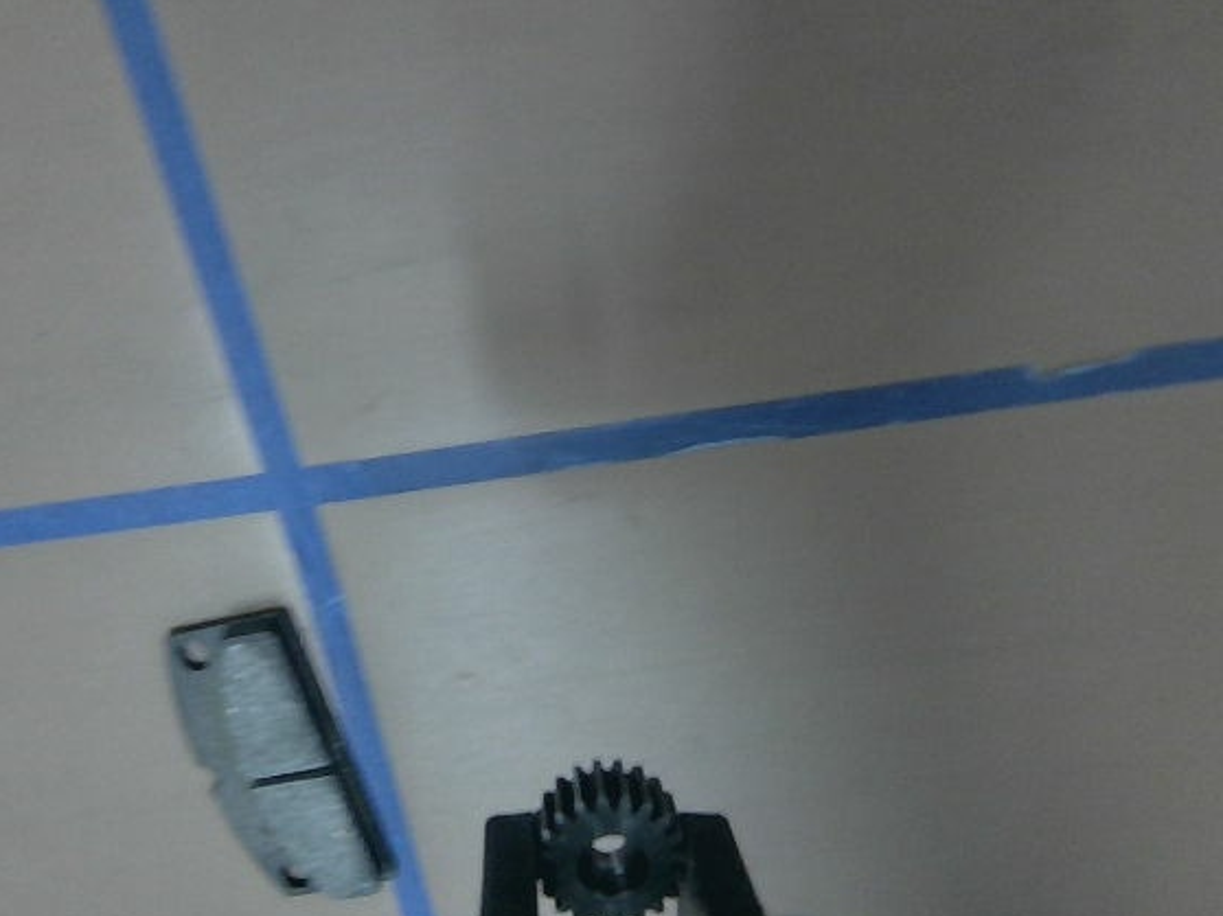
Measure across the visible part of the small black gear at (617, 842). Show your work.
True size ≈ 2.0 cm
Edge pixels: (543, 846), (681, 840)
Size in the image = √((681 − 543)² + (846 − 840)²) = 138 px
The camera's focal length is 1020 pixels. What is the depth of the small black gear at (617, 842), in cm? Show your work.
Distance = focal length × true size / size in the image = 1020 × 2.0 / 138 = 14.8 cm
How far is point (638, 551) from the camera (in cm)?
25.5
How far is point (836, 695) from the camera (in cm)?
26.7
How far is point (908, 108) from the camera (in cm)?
21.3
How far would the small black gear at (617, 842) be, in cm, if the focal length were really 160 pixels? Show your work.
Distance = focal length × true size / size in the image = 160 × 2.0 / 138 = 2.3 cm
